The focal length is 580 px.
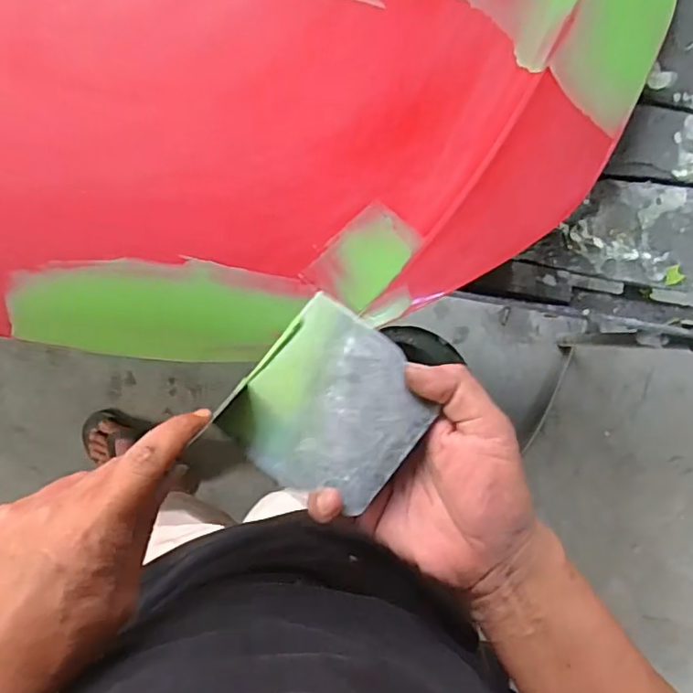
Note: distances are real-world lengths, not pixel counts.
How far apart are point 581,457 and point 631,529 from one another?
21.6 cm

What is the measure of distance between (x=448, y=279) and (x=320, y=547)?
1.016ft

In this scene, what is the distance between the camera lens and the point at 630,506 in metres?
1.436

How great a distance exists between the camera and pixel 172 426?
0.302m

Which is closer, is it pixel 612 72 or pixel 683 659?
pixel 612 72

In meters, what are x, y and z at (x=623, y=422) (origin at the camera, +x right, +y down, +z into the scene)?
(0.668, 0.184, 1.409)

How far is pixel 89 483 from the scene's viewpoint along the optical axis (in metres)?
0.287

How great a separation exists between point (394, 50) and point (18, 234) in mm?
405

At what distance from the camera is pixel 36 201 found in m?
0.557

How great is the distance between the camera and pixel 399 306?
0.607 m

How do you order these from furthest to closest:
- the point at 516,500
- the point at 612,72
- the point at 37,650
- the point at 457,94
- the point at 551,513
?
the point at 551,513
the point at 612,72
the point at 457,94
the point at 516,500
the point at 37,650

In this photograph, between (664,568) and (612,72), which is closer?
(612,72)

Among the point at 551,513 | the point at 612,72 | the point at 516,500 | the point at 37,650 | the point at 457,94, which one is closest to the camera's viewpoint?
the point at 37,650

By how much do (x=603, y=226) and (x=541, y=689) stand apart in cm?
55.6

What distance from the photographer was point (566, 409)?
4.626ft

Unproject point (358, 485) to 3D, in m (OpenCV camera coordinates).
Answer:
(0.007, 0.077, 0.323)

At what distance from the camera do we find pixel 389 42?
573 mm

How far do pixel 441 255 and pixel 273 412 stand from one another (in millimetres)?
333

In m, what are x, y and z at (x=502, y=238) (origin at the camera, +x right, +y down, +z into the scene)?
(0.169, -0.117, 0.630)

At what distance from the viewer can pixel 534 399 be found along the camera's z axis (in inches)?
56.13

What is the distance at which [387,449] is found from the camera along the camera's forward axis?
329 mm

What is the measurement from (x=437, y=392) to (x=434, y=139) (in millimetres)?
356

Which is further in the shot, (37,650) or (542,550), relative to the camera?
(542,550)
